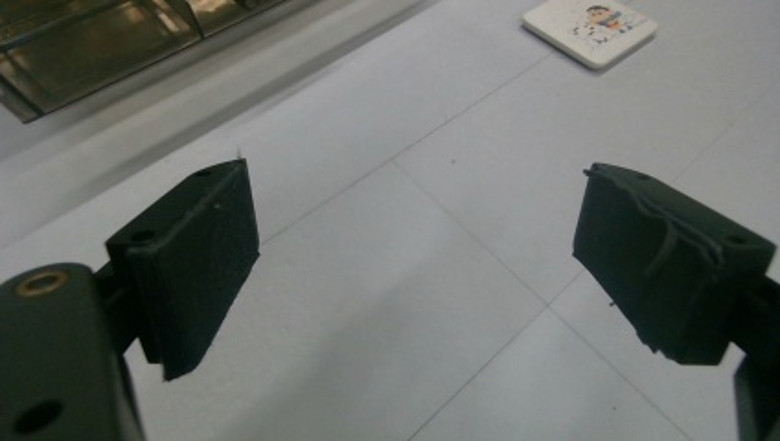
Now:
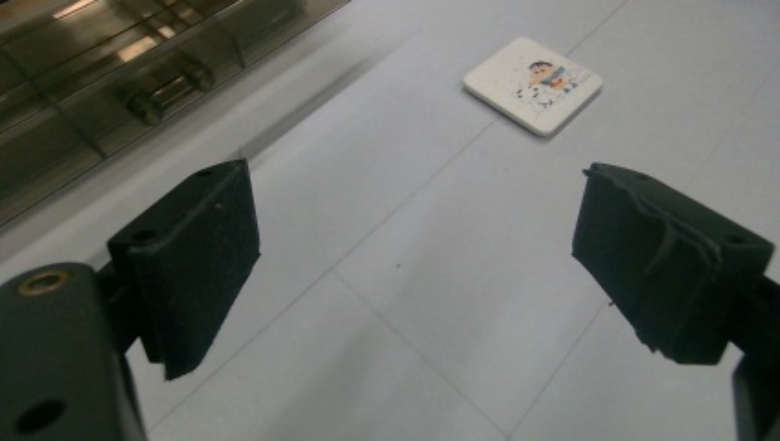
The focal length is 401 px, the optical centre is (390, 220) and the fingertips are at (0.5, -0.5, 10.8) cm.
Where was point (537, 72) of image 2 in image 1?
[594, 14]
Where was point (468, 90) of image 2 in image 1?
[526, 27]
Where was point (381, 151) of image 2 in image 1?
[441, 70]
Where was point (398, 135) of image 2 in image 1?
[458, 58]
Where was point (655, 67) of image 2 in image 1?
[711, 19]
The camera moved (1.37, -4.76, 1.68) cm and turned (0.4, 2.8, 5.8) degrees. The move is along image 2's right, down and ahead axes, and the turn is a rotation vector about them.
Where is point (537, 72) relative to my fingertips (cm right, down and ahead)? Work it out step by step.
Match in image 1: (594, 14)
Lens distortion: small
With the camera's turn undone = (594, 14) rotated by (-0.4, -2.8, -5.8) degrees = (548, 4)
Parallax in y = 4 − 72 = -68 px
Pixels from centre = 4 − 220 = -216 px
Depth = (focal length × move down − pixels from centre × move ahead) ÷ parallax = (401 × (-4.76) − (-216) × 1.68) ÷ (-68) = (-1908.76 − (-362.88)) ÷ (-68) = -1545.88 ÷ (-68) = 22.7 cm
Right of the camera = (x − centre x) × depth ÷ focal length = (537 − 390) × 22.7 ÷ 401 = 8.3 cm
Down from the camera = (y − centre y) × depth ÷ focal length = (72 − 220) × 22.7 ÷ 401 = -8.4 cm
From the fingertips = (right, down, depth) − fingertips = (8.3, -8.4, 22.7) − (0.5, -0.5, 10.8) = (7.8, -7.9, 11.9) cm
Would closing now pinch that exact spot? no
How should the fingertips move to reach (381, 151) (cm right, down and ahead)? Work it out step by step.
Match in image 1: (441, 70)
Lens distortion: small
With the camera's turn undone = (441, 70) rotated by (-0.4, -2.8, -5.8) degrees = (406, 70)
Parallax in y = 70 − 151 = -81 px
Pixels from centre = 70 − 220 = -150 px
Depth = (focal length × move down − pixels from centre × move ahead) ÷ parallax = (401 × (-4.76) − (-150) × 1.68) ÷ (-81) = (-1908.76 − (-252)) ÷ (-81) = -1656.76 ÷ (-81) = 20.5 cm
Right of the camera = (x − centre x) × depth ÷ focal length = (381 − 390) × 20.5 ÷ 401 = -0.5 cm
Down from the camera = (y − centre y) × depth ÷ focal length = (151 − 220) × 20.5 ÷ 401 = -3.5 cm
From the fingertips = (right, down, depth) − fingertips = (-0.5, -3.5, 20.5) − (0.5, -0.5, 10.8) = (-1.0, -3.0, 9.7) cm
Would closing now pinch that exact spot? no
